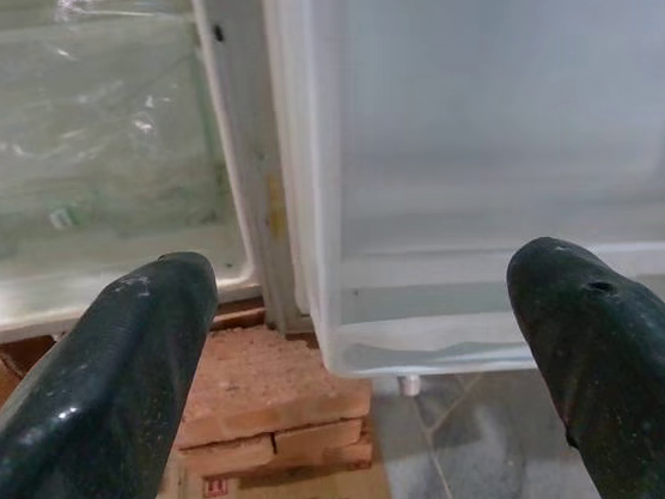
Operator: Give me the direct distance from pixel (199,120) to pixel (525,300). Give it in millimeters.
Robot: The distance is about 405 mm.
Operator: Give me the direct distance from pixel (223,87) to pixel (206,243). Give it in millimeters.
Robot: The distance is about 252 mm.
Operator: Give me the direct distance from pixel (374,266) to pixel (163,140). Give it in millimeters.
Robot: The distance is about 267 mm.
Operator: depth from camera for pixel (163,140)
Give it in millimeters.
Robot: Around 452 mm.
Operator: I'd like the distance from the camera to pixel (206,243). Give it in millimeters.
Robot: About 519 mm from the camera.
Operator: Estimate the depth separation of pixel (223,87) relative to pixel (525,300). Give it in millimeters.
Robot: About 200 mm.
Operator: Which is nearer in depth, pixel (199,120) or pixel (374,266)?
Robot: Pixel (374,266) is the nearer one.
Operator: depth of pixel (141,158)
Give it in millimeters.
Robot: About 461 mm.
